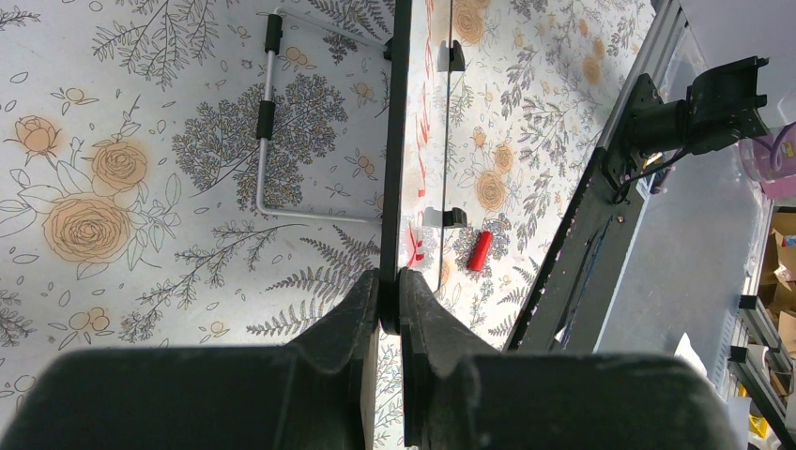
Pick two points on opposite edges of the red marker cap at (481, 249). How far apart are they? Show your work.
True size ≈ 4.1 cm
Edge pixels: (473, 270), (489, 231)
Size in the image = √((489 - 473)² + (270 - 231)²) = 42 px
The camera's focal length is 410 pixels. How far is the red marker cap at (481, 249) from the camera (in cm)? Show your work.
Distance from the camera = focal length × true size / size in the image = 410 × 4.1 / 42 = 40.0 cm
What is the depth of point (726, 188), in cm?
76.7
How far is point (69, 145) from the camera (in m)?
0.225
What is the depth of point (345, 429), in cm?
5.9
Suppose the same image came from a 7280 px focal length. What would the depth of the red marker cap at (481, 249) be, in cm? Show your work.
Distance from the camera = focal length × true size / size in the image = 7280 × 4.1 / 42 = 710.7 cm
